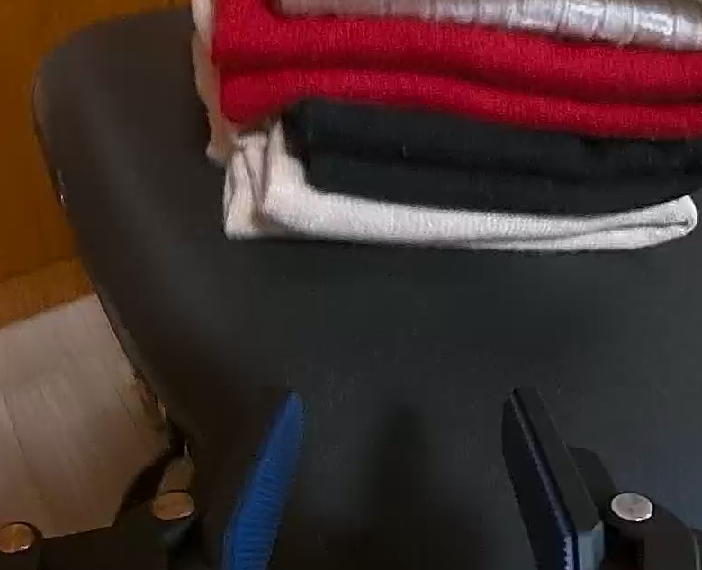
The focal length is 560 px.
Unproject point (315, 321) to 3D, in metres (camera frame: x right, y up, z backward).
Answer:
(-0.010, -0.010, -0.150)

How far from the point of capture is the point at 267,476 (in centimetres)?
9.1

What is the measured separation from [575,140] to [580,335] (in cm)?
6.3

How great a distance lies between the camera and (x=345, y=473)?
119 millimetres

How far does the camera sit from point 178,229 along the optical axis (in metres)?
0.165

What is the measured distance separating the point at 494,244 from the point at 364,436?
91 mm

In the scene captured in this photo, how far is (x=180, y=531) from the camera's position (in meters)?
0.072

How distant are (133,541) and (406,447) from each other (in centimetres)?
7.3

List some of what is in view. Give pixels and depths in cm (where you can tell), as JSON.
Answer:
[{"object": "fuzzy red knit", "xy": [476, 65]}, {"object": "black garment", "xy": [503, 164]}, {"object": "matte black bench", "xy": [638, 344], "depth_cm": 17.1}]

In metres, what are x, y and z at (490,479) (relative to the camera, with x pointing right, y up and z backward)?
(0.033, -0.047, -0.124)

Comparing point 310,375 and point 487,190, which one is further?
point 487,190

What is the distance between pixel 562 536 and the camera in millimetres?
68

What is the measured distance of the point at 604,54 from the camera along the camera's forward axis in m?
0.142

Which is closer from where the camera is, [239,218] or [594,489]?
[594,489]

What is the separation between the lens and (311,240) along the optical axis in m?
0.173

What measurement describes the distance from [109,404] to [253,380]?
607 millimetres

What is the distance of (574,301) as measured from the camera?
18.0 centimetres

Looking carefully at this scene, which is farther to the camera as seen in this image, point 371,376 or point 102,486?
point 102,486
